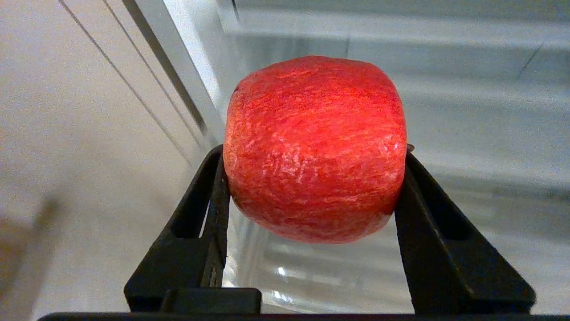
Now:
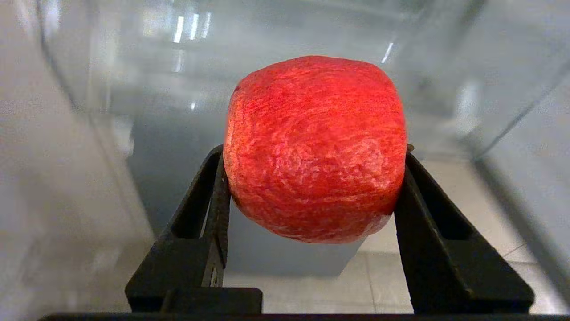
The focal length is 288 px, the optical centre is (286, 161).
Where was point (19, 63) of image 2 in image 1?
[140, 155]
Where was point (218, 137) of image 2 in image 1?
hidden
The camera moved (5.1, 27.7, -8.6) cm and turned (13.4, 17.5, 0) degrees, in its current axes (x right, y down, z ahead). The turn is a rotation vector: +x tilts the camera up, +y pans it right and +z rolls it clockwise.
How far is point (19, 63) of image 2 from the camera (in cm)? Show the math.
Match in image 1: (140, 155)
Lens distortion: small
With the camera's turn undone = (140, 155) rotated by (-13.4, -17.5, 0) degrees = (-3, 231)
Parallax in y = 231 − 63 = 168 px
Pixels from centre = 231 − 161 = 70 px
Depth = (focal length × move down − pixels from centre × move ahead) / parallax = (288 × 27.7 − 70 × (-8.6)) / 168 = (7977.6 − (-602)) / 168 = 8579.6 / 168 = 51.1 cm
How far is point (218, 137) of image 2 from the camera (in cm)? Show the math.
Match in image 1: hidden, so can't triangulate
Depth by eye ≈ 57.8 cm
